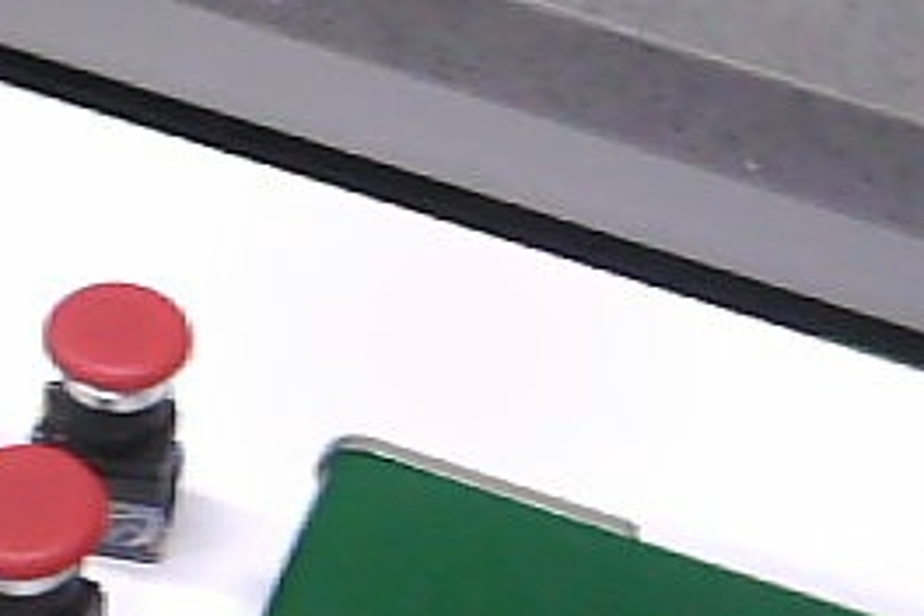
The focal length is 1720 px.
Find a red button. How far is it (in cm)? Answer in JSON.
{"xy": [117, 337], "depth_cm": 43.7}
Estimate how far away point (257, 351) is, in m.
0.550
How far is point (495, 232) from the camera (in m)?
0.617
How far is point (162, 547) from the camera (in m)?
0.485
